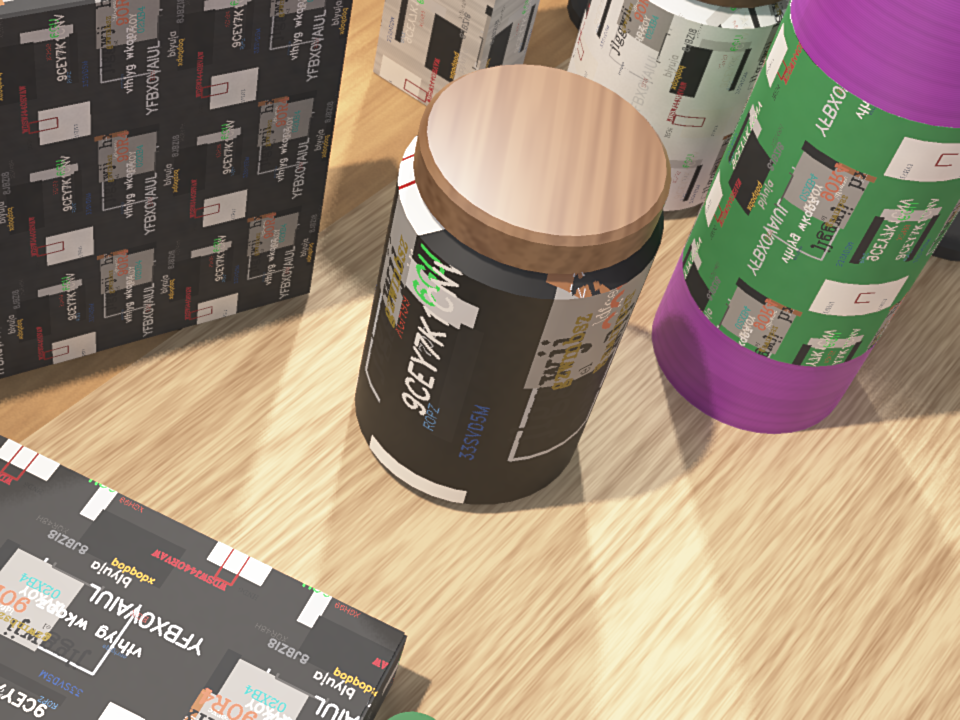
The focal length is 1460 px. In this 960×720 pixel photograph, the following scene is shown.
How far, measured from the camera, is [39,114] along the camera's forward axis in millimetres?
403

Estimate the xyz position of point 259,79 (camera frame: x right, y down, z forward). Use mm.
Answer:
(-66, -83, 434)

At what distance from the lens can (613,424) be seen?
1.700 ft

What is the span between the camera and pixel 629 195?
40.2 centimetres

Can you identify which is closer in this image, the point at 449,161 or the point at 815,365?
the point at 449,161

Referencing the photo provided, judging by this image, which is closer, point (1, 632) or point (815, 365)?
point (1, 632)

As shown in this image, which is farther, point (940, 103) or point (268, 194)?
point (268, 194)

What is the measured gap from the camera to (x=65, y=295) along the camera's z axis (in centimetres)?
46.5

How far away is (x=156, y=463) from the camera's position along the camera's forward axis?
0.473 meters

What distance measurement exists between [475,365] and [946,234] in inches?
10.50

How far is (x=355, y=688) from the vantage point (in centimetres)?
40.2

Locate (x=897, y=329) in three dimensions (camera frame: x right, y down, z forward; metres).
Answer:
(0.164, -0.012, 0.575)

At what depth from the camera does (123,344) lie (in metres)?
0.498

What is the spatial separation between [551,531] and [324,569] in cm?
7.7

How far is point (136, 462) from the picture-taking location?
0.471m

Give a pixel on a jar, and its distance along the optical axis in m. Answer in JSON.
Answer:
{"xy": [507, 279], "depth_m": 0.398}

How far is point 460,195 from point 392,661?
132 millimetres

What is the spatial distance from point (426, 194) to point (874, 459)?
22.0 centimetres
